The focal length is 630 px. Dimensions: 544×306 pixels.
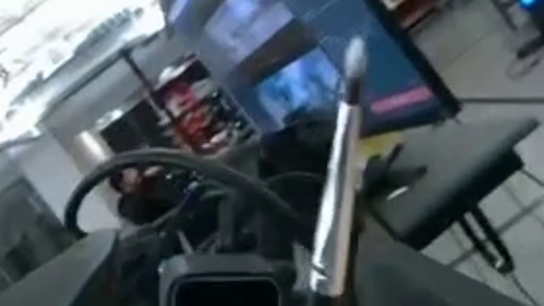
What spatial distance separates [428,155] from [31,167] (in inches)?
145.16

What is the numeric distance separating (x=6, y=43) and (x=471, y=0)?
3.629m

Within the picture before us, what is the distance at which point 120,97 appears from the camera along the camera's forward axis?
4436mm

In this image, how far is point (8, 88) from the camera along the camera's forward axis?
13.665 ft

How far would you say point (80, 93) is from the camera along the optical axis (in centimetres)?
433.9

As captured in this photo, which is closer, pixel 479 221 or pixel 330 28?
pixel 330 28

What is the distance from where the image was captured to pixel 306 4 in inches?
35.93

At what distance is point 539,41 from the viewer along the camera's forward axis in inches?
200.92

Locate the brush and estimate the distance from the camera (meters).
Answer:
(330, 217), 0.135 meters

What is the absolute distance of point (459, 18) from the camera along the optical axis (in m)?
5.287

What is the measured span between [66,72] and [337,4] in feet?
12.444

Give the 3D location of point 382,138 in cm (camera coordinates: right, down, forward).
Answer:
(20.9, -2.9, 127.7)

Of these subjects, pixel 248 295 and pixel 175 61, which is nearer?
pixel 248 295

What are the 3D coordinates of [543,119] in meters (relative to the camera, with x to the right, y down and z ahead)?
(1.533, -0.197, 3.870)

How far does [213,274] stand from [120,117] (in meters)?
4.345

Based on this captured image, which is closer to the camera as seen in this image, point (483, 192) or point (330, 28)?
point (330, 28)

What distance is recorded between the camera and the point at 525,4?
4972 mm

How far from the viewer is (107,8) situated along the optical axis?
14.349 feet
